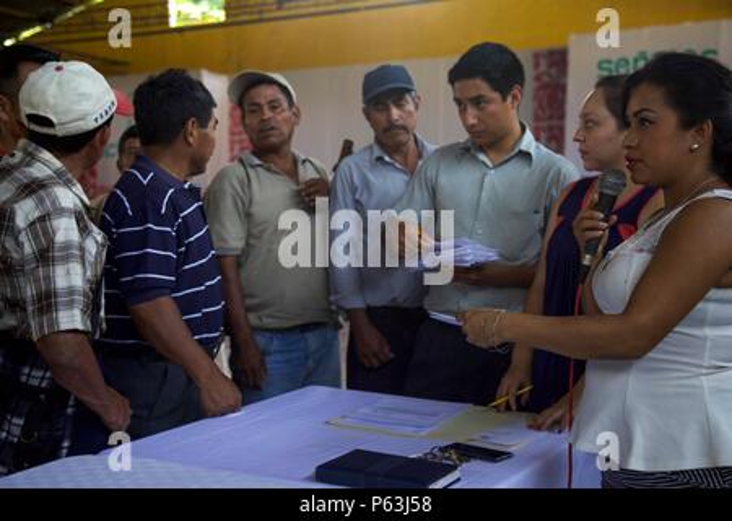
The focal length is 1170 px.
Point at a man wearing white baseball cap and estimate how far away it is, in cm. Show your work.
Location: (254, 243)
Edges: (257, 70), (280, 393)
Apparent size = √((280 − 257)² + (393 − 70)²) = 324 px
True size ≈ 90.9 cm
Depth = focal length × true size ÷ apparent size = 1170 × 90.9 ÷ 324 = 328.2 cm
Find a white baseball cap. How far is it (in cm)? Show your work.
Location: (65, 98)
Edges: (18, 100), (116, 98)
Apparent size = √((116 − 18)² + (100 − 98)²) = 98 px
True size ≈ 20.1 cm
Depth = focal length × true size ÷ apparent size = 1170 × 20.1 ÷ 98 = 240.0 cm
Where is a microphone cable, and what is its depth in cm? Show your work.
Location: (571, 398)
Edges: (566, 487), (579, 282)
Apparent size = √((579 − 566)² + (487 − 282)²) = 205 px
True size ≈ 39.3 cm
Depth = focal length × true size ÷ apparent size = 1170 × 39.3 ÷ 205 = 224.3 cm
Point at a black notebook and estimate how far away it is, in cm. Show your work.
Location: (386, 471)
Edges: (316, 469), (459, 474)
Apparent size = √((459 − 316)² + (474 − 469)²) = 143 px
True size ≈ 24.5 cm
Depth = focal length × true size ÷ apparent size = 1170 × 24.5 ÷ 143 = 200.5 cm
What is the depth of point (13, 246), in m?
2.291
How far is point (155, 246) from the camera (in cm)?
253.0
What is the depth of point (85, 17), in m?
4.329
